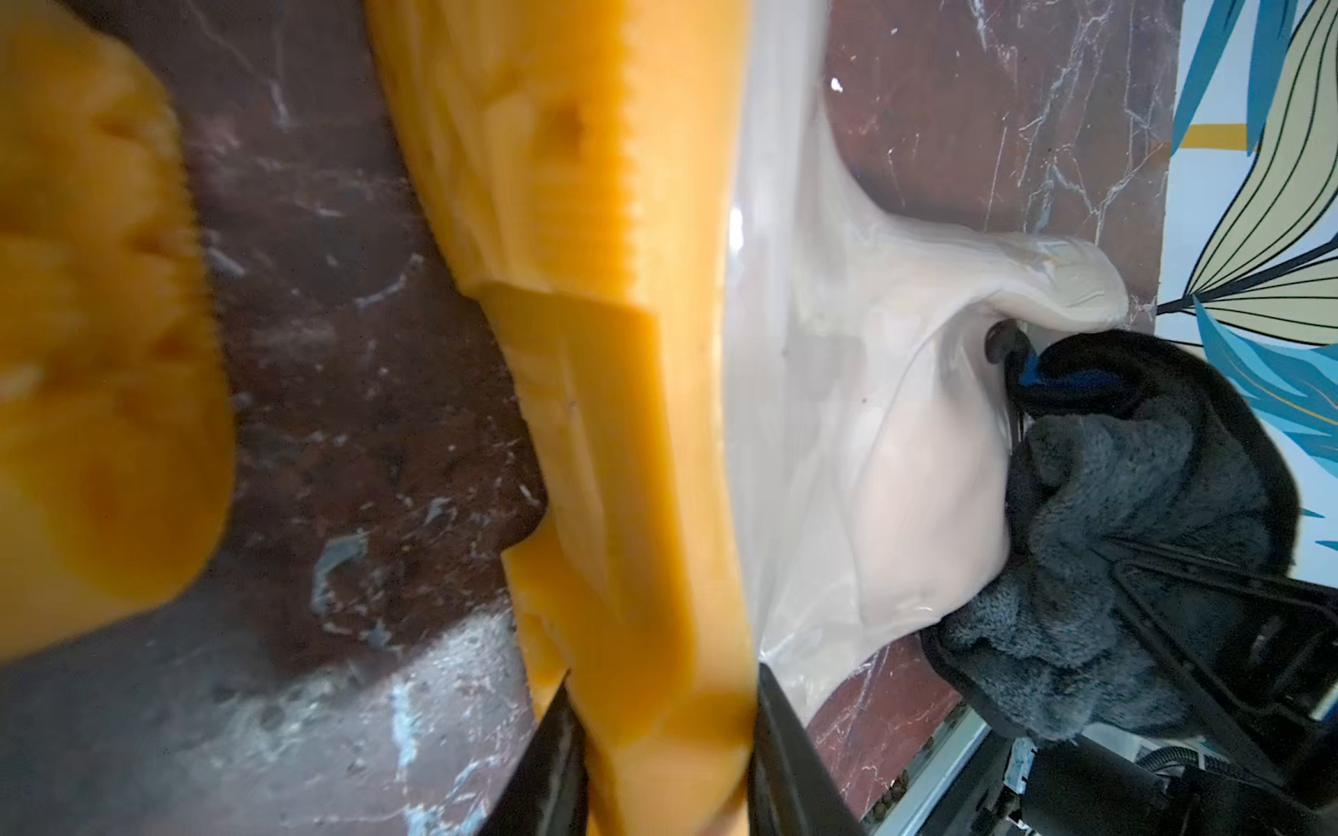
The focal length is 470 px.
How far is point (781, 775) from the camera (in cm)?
6.6
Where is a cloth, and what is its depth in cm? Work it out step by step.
Location: (1145, 457)
Edge pixels: (1062, 739), (1183, 349)
Span in pixels = √((1183 - 1062)² + (739 - 349)²) = 408 px
True span ≈ 16.2 cm
Depth = focal length × true span / span in pixels = 470 × 16.2 / 408 = 18.7 cm
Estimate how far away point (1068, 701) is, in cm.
19.5
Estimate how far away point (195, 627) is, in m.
0.086
